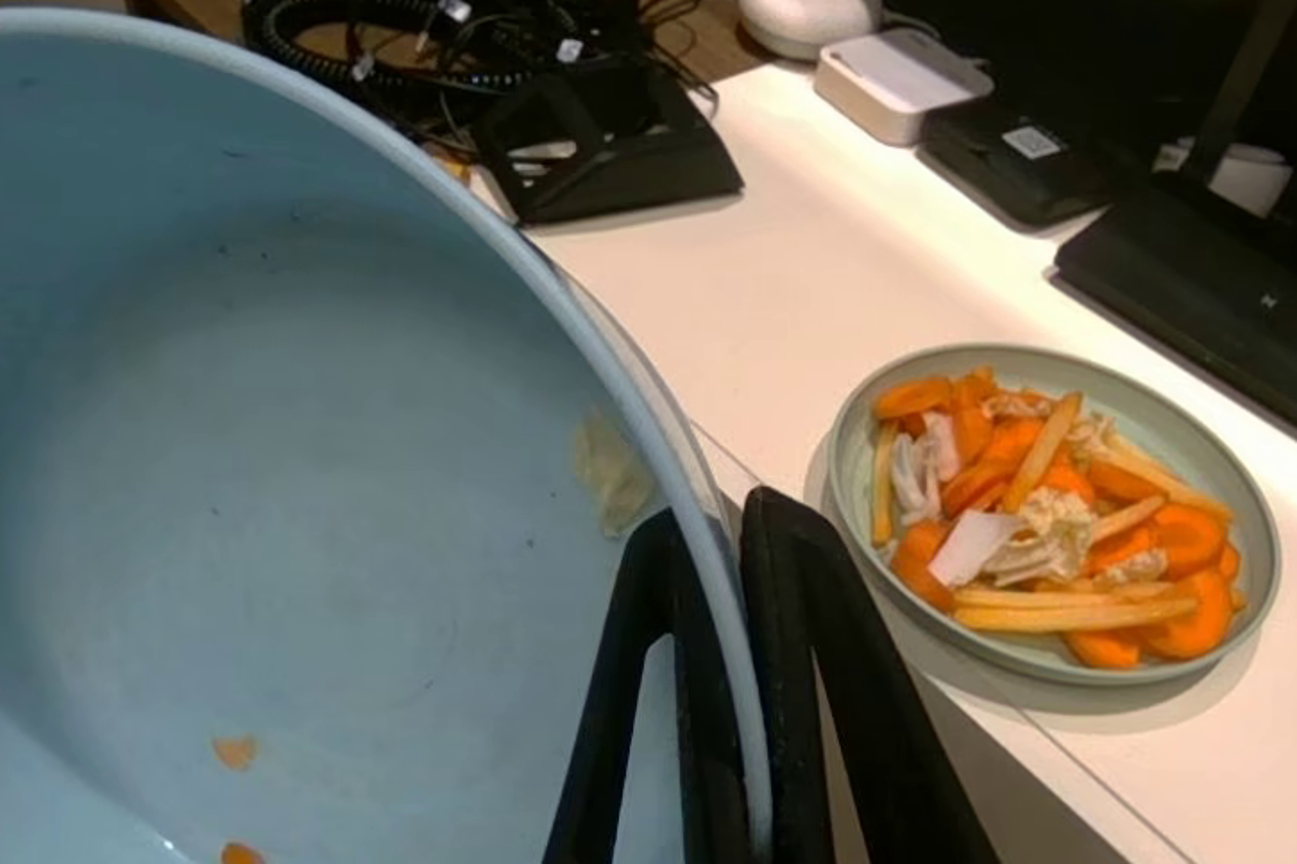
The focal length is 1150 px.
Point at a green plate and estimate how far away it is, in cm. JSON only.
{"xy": [1161, 428], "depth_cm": 54.7}
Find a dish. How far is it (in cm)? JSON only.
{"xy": [1122, 594], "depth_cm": 47.1}
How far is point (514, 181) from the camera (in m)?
0.64
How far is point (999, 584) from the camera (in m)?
0.48
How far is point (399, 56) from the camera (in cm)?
72.5
